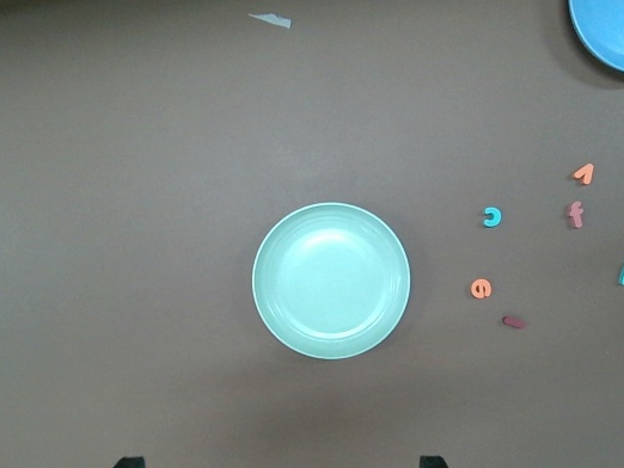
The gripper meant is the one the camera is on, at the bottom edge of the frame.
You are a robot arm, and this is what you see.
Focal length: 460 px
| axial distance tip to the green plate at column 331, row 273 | 44 cm |
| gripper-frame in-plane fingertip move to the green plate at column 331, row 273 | 3 cm to the right, then 5 cm up |
